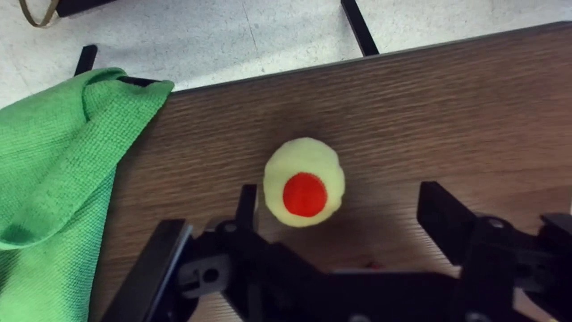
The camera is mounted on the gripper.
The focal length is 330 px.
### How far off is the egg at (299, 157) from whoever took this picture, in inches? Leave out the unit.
6.6

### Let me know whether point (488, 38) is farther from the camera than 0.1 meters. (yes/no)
yes

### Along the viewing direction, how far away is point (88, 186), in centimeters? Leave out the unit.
19.6

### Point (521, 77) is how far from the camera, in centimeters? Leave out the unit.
20.2

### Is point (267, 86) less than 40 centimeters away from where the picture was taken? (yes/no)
yes

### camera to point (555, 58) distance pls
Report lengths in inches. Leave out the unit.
7.8

